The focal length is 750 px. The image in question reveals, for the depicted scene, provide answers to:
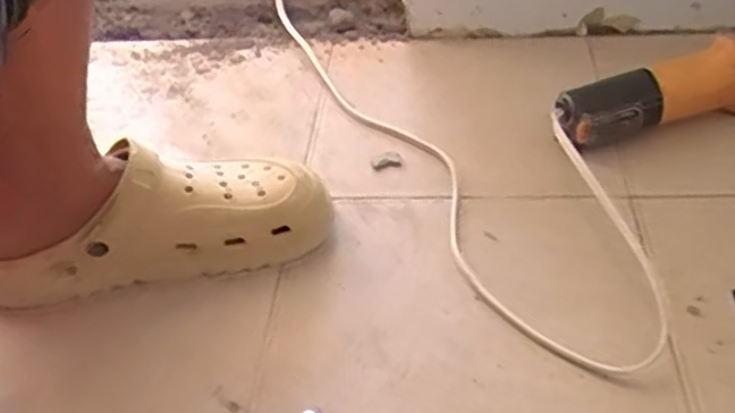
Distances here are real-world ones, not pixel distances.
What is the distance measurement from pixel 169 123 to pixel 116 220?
0.240 metres

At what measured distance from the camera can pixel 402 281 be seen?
1.976ft

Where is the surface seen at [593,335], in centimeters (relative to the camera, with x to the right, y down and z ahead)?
(16.0, 9.1, 52.2)

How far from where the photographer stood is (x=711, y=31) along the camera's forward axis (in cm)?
80.1

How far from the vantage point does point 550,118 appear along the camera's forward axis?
68.4 centimetres

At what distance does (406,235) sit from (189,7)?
50.0 cm

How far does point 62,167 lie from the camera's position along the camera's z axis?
576 millimetres

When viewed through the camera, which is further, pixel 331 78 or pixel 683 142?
pixel 331 78

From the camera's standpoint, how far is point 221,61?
88.4 cm

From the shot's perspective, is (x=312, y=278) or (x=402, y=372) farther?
(x=312, y=278)

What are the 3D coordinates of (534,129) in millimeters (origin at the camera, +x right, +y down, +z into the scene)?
(157, -72, 698)

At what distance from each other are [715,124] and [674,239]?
15.8 centimetres

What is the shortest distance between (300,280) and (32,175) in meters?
0.214

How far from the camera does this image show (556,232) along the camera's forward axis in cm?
60.4

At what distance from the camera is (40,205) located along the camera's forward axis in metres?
0.583

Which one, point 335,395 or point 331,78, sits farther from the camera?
point 331,78

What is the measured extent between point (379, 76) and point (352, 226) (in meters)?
0.245

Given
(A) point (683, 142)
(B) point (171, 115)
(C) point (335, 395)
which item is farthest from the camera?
(B) point (171, 115)

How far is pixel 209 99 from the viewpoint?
2.696ft

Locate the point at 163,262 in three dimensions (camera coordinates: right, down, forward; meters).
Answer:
(-0.158, 0.044, 0.598)

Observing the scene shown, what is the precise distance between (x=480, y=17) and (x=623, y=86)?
9.04 inches

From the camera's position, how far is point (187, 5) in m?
0.972

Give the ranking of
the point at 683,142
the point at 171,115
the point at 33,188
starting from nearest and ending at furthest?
the point at 33,188
the point at 683,142
the point at 171,115
